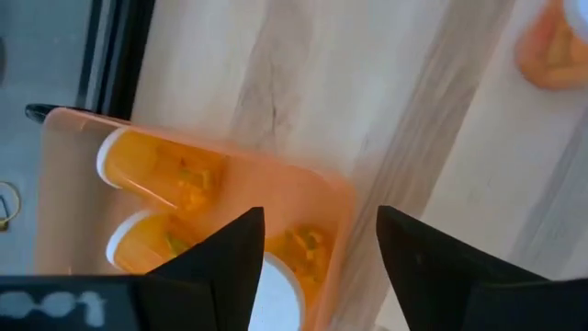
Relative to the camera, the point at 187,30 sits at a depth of 8.3 inches.
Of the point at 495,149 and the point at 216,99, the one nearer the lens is the point at 495,149.
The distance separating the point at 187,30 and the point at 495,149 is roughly 8.2 inches.
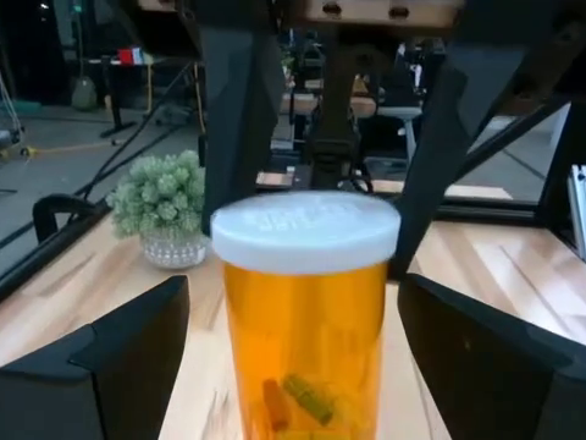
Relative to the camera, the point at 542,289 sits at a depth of 20.3 inches.
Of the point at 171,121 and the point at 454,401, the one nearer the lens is the point at 454,401.
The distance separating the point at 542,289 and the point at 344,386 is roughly 20.6 inches.
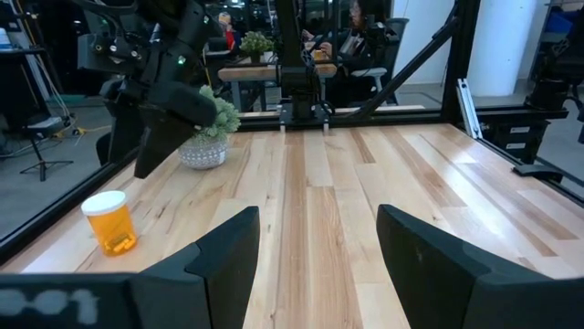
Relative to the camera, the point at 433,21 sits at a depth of 136.9 inches.
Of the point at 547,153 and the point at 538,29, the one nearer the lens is the point at 547,153.
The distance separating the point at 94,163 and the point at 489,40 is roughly 174.4 inches.
